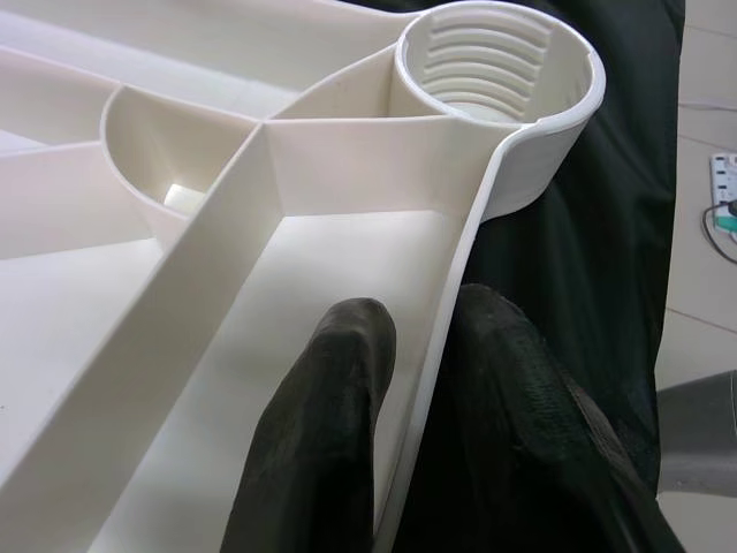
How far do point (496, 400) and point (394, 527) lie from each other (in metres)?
0.024

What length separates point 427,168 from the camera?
134 mm

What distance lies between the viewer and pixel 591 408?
0.063 m

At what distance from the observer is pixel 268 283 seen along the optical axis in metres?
0.139

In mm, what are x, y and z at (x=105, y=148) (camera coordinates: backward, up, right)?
(-123, 34, -70)

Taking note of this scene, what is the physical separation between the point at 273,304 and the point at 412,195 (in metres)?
0.053

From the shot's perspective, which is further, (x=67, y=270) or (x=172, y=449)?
(x=67, y=270)

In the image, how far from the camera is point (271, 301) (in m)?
0.136

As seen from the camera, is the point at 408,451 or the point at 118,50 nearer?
the point at 408,451

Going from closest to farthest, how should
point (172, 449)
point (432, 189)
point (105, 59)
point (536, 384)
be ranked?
point (536, 384) < point (172, 449) < point (432, 189) < point (105, 59)

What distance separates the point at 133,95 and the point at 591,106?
0.128 meters

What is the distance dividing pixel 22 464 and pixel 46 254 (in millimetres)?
85

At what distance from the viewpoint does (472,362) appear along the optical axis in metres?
0.074

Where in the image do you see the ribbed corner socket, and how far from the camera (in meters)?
(503,69), 0.159 meters

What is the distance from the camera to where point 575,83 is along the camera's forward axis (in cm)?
13.8

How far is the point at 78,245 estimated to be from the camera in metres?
0.145

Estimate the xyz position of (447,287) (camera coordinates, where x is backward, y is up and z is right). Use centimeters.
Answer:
(-8.4, -0.2, 1.3)

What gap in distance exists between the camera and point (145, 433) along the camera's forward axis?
0.359ft
